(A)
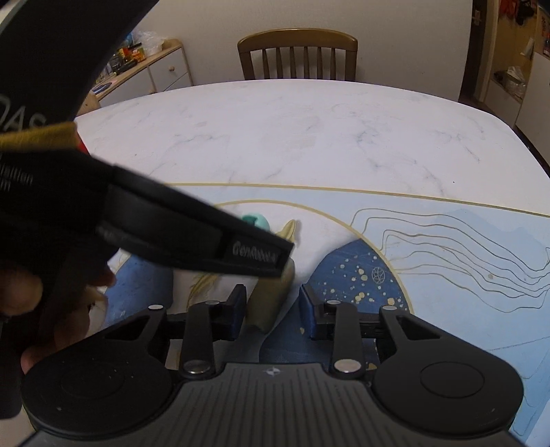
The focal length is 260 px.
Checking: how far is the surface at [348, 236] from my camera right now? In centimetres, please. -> 19.6 cm
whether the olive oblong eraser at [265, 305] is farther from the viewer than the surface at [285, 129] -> nope
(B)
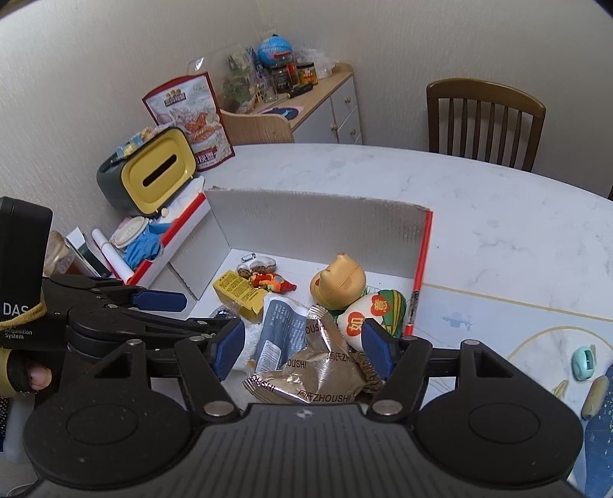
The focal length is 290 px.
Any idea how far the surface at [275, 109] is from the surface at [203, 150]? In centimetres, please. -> 26.7 cm
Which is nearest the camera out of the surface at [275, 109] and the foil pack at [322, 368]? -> the foil pack at [322, 368]
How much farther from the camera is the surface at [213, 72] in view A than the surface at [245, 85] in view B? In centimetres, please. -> 22.8 cm
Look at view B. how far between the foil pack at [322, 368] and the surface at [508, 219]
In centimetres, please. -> 35.5 cm
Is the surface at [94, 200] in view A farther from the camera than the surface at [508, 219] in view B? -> nope
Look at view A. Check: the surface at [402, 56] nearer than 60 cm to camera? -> nope
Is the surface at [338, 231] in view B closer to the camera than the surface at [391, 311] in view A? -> nope
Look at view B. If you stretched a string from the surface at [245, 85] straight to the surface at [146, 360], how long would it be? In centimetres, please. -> 90.0 cm
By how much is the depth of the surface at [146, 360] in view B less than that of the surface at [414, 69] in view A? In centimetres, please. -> 74.3 cm
